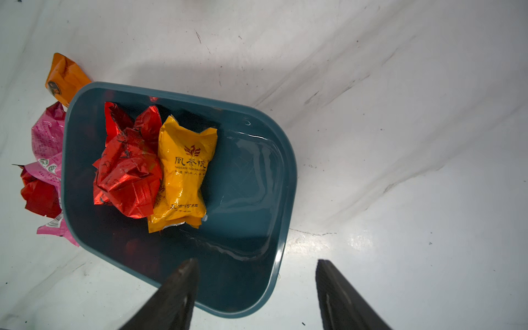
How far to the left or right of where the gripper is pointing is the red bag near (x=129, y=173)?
left: 0.104m
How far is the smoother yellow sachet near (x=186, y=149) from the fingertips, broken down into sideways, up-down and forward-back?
left: 0.069m, up: 0.023m, forward: 0.097m
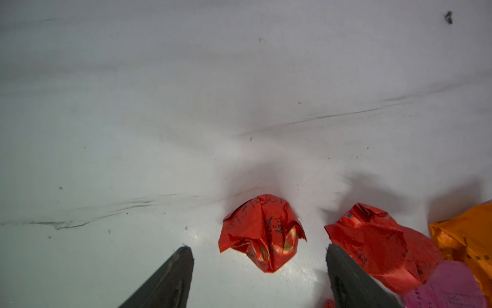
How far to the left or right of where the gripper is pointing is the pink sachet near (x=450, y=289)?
right: 0.163m
